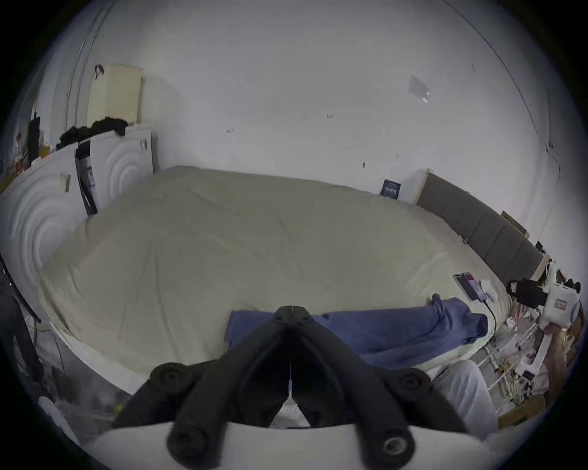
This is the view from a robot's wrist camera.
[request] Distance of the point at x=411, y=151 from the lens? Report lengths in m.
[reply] The point at x=411, y=151 sits about 1.10 metres away.
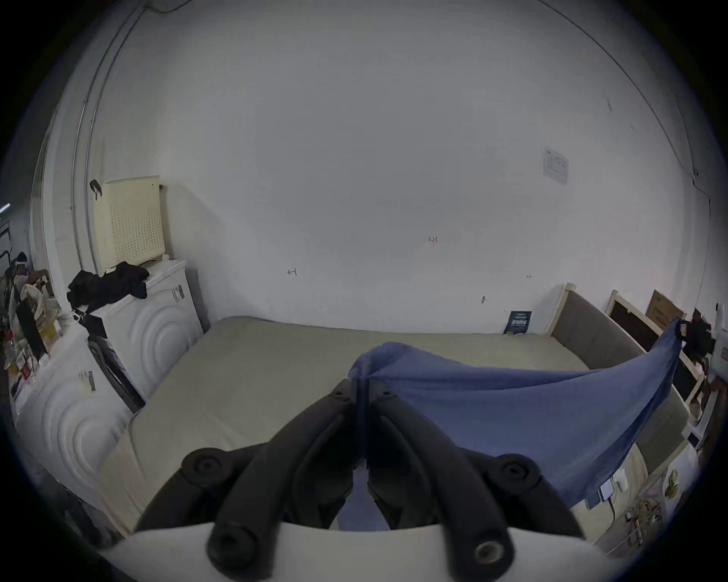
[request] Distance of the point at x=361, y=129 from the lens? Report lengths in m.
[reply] The point at x=361, y=129 sits about 0.72 metres away.
